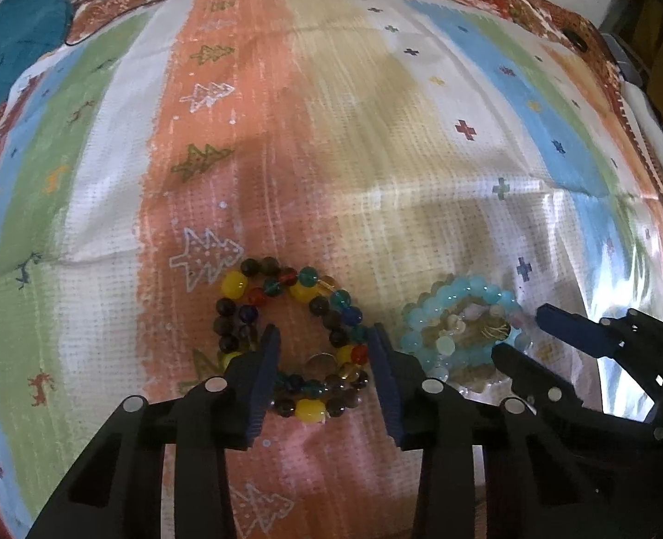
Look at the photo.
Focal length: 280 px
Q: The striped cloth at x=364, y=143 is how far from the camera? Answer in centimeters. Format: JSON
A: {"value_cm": 16.7}
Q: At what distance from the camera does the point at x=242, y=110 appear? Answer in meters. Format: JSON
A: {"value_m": 0.170}
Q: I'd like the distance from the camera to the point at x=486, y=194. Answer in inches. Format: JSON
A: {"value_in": 6.5}
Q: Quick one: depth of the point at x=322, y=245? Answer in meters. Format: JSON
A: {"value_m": 0.149}
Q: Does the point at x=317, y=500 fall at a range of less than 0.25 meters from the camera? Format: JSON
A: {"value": true}
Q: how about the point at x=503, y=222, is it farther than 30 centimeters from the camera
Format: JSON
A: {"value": false}
